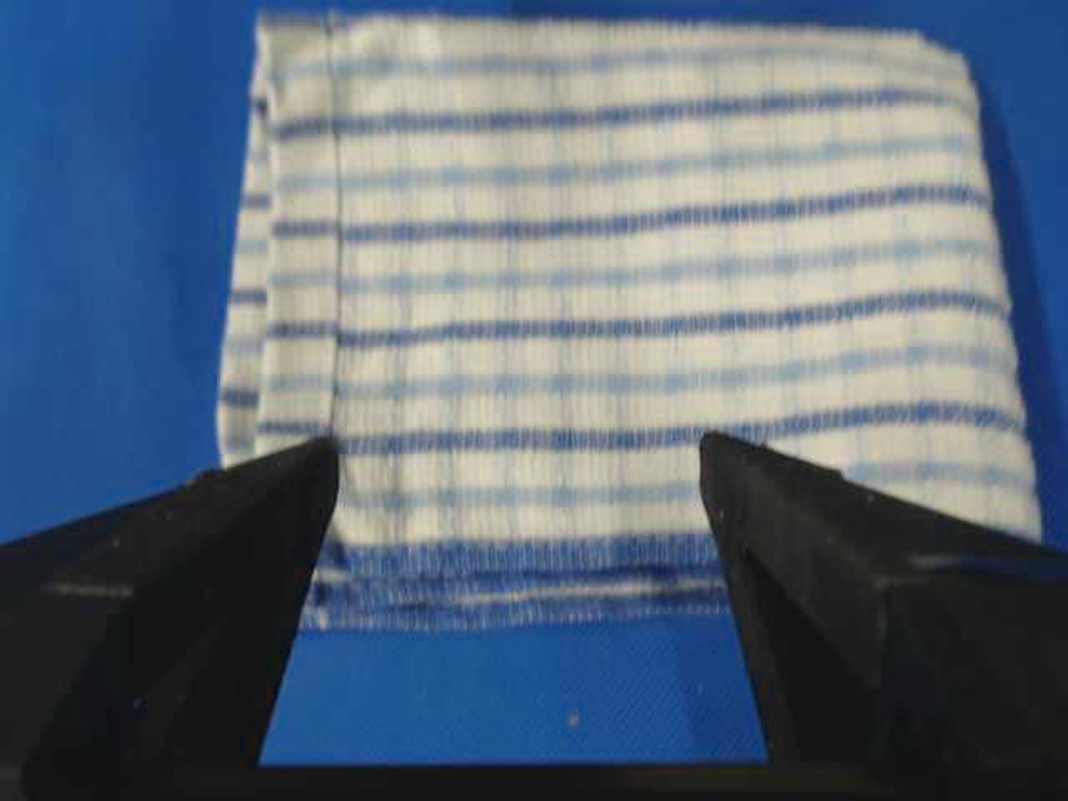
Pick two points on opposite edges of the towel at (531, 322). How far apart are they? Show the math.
True size ~ 17.7 cm
Opposite edges: (227, 322), (1008, 322)
Size in the image = 1008 - 227 = 781 px
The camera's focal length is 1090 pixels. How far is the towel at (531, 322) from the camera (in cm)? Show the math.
Distance from the camera = focal length * true size / size in the image = 1090 * 17.7 / 781 = 24.7 cm
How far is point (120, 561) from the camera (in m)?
0.095
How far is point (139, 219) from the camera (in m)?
0.273
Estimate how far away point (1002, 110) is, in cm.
27.4
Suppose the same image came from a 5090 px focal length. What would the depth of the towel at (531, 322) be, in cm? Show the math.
Distance from the camera = focal length * true size / size in the image = 5090 * 17.7 / 781 = 115.4 cm
